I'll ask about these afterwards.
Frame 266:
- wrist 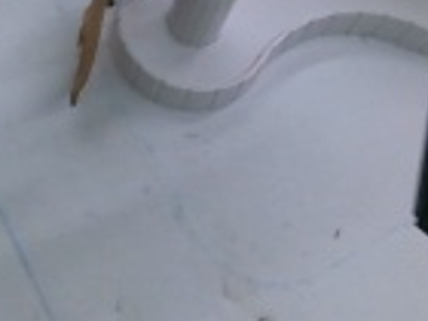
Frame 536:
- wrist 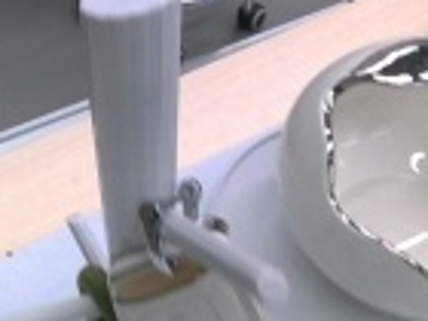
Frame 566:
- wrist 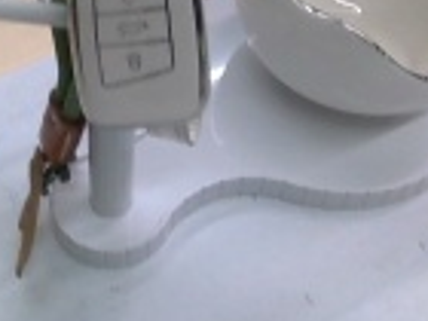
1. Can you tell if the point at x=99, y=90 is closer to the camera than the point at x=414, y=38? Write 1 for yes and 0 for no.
1
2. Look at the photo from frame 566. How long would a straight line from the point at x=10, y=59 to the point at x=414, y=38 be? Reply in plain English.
Looks like 9.4 in.
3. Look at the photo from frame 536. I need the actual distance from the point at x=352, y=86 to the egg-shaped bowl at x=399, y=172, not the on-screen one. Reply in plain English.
Just about 3.3 in.
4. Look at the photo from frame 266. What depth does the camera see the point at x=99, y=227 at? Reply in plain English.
I'd say 8.8 in.
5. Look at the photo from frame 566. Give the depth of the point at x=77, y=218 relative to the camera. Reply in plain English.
Close to 12.2 in.
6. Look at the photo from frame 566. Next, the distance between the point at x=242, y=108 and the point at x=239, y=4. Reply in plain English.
They're about 2.2 in apart.
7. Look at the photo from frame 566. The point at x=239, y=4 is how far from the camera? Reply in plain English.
The camera is 13.2 in from the point at x=239, y=4.
